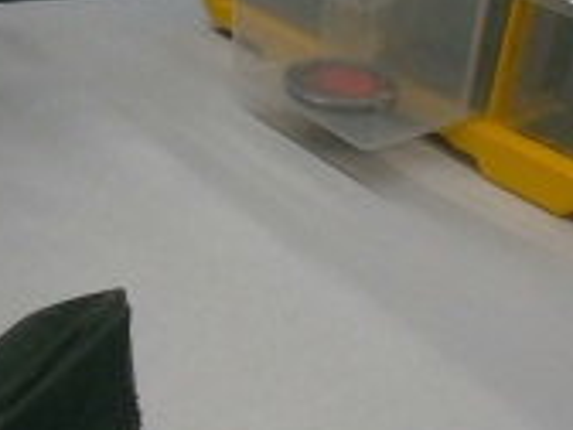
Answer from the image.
Q1. Distance between point [438, 49] and point [567, 100] please
I need it in m. Return JSON.
A1. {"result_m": 0.068}

Q2. Which has the larger depth value, point [567, 100] or point [489, 400]? Return JSON.
A2. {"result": "point [567, 100]"}

Q3. How far away does point [291, 220] sit from the point where this was shot, in m? Return JSON.
A3. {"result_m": 0.341}

Q4. Along the viewing direction, how far away is point [342, 226], in m? Return JSON.
A4. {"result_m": 0.338}

Q5. I want to know how far point [520, 366] is from the camera. I need it in m. Return JSON.
A5. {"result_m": 0.259}

